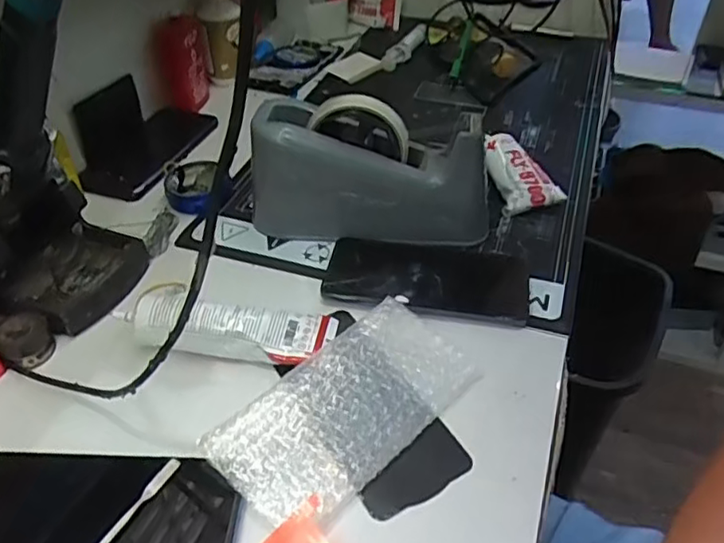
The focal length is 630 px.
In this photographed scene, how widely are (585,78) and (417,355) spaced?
51.4cm

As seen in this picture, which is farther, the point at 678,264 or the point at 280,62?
the point at 678,264

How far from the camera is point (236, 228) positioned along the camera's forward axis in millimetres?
568

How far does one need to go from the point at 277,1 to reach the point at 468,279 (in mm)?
537

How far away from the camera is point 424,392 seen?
41.8 cm

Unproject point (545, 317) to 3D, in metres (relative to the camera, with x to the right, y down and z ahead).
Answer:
(0.141, 0.035, 0.483)

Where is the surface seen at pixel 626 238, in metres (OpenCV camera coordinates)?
(0.502, -0.063, 1.196)

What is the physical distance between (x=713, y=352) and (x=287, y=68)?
1202 millimetres

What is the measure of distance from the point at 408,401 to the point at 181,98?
1.571 feet

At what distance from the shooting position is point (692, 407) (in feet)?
4.65

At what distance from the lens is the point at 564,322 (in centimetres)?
48.2

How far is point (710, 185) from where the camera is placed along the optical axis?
1.33 metres

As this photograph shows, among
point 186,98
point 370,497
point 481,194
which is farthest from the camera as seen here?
point 186,98

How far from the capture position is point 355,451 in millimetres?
388

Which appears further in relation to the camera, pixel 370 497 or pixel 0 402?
pixel 0 402

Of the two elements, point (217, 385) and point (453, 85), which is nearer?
point (217, 385)

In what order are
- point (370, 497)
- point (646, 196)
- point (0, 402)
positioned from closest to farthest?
point (370, 497) → point (0, 402) → point (646, 196)

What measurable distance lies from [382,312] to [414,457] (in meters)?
0.11

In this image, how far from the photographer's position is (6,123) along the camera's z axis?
40.9 cm

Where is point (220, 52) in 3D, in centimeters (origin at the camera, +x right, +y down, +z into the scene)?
(-17.2, -26.5, 76.1)

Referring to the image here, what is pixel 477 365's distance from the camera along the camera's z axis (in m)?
0.44

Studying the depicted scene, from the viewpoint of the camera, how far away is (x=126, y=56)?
2.162ft

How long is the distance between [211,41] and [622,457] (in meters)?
1.10
